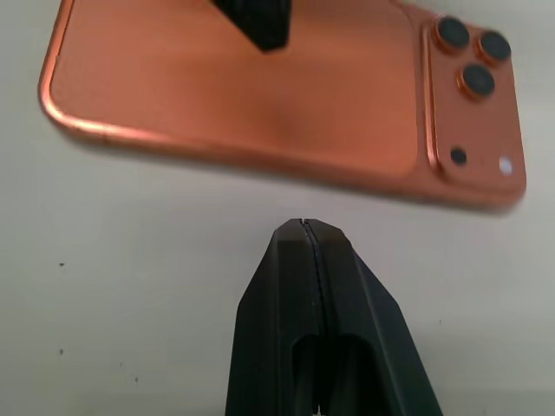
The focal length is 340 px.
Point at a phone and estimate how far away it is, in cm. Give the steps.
Pixel: (434, 123)
Endpoints: (52, 37), (517, 120)
Apparent size = √((517 - 52)² + (120 - 37)²) = 472 px
Actual size ≈ 17.5 cm
Depth = focal length · actual size / apparent size = 340 · 17.5 / 472 = 12.6 cm
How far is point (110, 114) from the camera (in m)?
0.103
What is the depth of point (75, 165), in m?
0.103
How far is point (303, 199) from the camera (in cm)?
11.5
